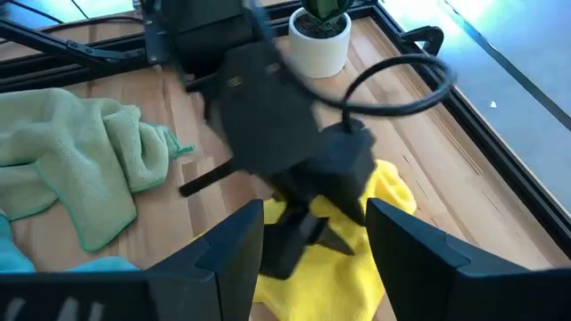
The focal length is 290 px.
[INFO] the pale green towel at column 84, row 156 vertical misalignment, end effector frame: 66 mm down
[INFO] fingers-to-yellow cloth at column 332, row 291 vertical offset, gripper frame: 186 mm down
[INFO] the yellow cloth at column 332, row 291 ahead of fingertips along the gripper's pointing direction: 148 mm
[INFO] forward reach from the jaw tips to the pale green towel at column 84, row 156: 246 mm
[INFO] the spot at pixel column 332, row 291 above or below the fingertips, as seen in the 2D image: below
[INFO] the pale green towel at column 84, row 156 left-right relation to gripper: left
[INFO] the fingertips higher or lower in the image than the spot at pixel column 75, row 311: higher
